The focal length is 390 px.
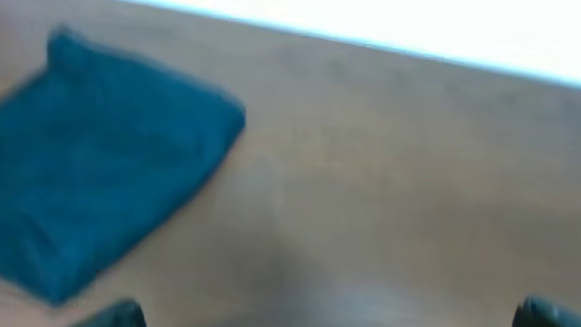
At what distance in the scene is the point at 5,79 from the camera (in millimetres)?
537

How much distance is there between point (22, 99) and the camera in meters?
0.48

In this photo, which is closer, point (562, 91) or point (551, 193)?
point (551, 193)

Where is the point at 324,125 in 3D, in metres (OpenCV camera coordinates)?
(0.050, -0.053, 0.553)

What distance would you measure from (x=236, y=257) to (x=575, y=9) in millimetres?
688

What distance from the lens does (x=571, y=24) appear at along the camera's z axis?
2.130 ft

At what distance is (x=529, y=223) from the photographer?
0.47 metres

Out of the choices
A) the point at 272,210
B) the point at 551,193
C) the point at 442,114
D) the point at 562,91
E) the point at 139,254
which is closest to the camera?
the point at 139,254

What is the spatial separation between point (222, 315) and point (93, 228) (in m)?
0.14

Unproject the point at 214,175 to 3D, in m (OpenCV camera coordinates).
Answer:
(-0.086, 0.014, 0.468)

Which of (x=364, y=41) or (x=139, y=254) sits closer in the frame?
(x=139, y=254)

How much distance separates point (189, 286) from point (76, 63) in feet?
0.98

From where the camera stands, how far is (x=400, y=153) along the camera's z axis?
1.748 ft

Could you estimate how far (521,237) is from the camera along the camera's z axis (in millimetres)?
455

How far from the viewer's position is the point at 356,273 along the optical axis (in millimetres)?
401

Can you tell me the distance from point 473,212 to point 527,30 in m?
0.40

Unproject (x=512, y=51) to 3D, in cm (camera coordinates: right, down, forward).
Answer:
(41.4, -21.0, 69.9)

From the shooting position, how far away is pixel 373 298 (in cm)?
38.3

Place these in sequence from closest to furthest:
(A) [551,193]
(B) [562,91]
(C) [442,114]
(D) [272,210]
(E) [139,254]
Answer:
(E) [139,254]
(D) [272,210]
(A) [551,193]
(C) [442,114]
(B) [562,91]

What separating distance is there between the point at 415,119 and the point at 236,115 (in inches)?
10.68

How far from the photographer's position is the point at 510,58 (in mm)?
709

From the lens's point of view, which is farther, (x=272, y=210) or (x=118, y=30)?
(x=118, y=30)

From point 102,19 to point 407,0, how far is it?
497 millimetres
